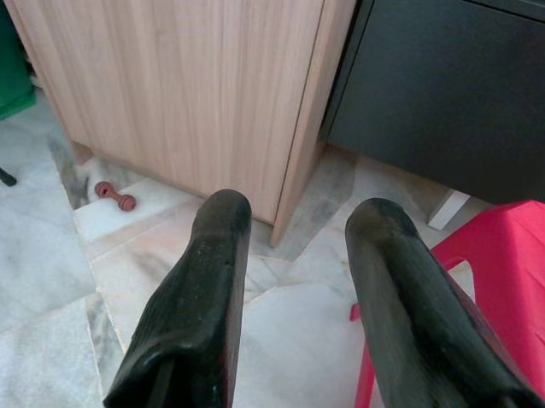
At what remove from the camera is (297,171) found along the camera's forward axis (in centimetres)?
64.0

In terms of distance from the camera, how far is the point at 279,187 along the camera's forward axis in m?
0.653

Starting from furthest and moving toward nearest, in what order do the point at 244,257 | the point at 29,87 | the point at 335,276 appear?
1. the point at 29,87
2. the point at 335,276
3. the point at 244,257

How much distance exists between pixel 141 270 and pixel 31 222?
0.276m

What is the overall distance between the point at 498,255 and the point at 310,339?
1.381 feet

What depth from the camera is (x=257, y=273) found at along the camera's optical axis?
29.41 inches

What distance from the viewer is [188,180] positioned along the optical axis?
74.9 centimetres

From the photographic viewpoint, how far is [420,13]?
512 mm

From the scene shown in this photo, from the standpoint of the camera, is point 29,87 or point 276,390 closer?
point 276,390

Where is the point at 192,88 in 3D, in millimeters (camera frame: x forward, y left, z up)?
(568, 132, 190)

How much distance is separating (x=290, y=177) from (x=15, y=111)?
840 mm

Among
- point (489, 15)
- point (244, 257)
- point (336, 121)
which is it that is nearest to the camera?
point (244, 257)

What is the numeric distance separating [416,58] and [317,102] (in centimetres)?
17.9

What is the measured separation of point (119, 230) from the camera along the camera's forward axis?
2.517ft

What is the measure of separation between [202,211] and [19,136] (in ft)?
3.435

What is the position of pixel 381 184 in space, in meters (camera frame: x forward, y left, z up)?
(0.972, -0.306, 0.053)

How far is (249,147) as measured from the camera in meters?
0.611

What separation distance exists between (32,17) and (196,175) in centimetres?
38.7

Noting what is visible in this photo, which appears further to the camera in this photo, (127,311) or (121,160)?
(121,160)

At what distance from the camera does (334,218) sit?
2.862 ft

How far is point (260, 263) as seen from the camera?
763 mm

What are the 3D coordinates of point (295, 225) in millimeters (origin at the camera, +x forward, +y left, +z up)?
(841, -56, -55)

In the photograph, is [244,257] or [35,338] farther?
[35,338]
